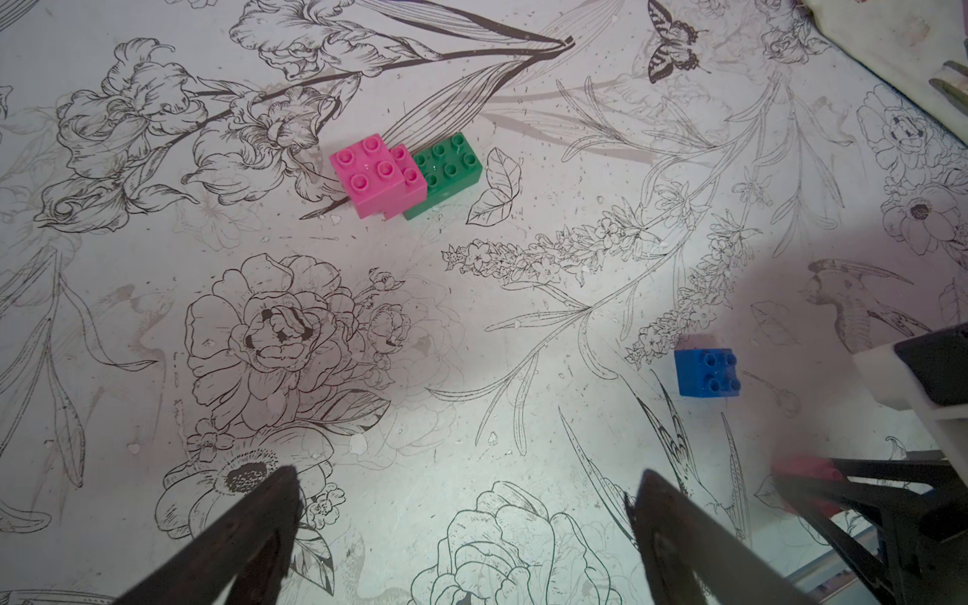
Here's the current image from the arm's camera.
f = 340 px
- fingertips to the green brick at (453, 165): 0.20 meters
